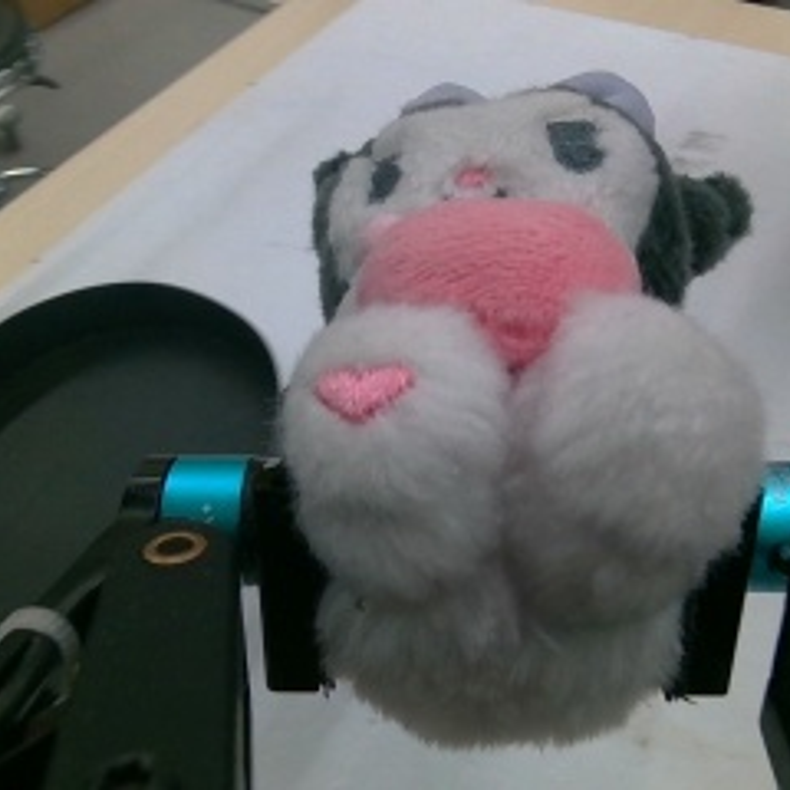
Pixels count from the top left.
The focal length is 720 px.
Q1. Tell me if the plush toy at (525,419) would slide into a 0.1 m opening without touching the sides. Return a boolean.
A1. true

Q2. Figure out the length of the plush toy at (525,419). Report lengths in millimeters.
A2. Roughly 77 mm.

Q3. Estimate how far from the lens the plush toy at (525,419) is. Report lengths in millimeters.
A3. That's 66 mm.

